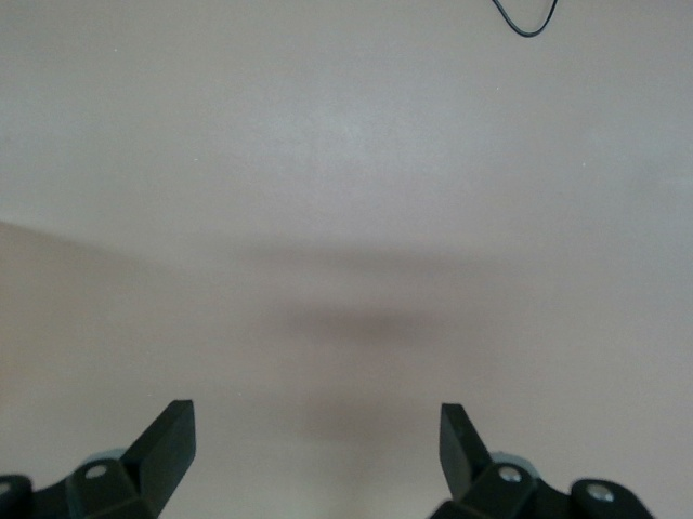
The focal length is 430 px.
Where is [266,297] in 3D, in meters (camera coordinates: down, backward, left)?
(0.056, -0.579, 0.117)

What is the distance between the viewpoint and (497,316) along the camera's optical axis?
0.59 meters

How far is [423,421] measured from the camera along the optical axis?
0.63 m

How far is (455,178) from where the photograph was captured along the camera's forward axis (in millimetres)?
552

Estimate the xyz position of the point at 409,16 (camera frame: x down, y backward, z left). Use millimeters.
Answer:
(-291, -523, -68)

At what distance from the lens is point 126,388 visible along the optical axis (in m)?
0.60

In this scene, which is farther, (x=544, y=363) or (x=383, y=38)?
(x=544, y=363)

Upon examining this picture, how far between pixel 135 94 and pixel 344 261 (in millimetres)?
332

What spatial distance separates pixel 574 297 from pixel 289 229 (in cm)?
39.1

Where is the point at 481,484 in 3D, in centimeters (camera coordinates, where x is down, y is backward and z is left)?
(5.1, -9.5, -2.8)

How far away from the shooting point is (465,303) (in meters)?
0.58

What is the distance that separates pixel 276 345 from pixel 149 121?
1.085 ft

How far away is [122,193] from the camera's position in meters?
0.55

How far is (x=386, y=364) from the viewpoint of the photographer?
599 millimetres

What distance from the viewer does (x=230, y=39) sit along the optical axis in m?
0.53

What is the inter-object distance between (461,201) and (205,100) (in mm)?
347

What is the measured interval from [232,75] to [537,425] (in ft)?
2.04

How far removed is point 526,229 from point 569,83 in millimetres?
187

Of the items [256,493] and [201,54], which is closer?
[201,54]

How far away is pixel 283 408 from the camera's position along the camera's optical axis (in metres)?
0.60
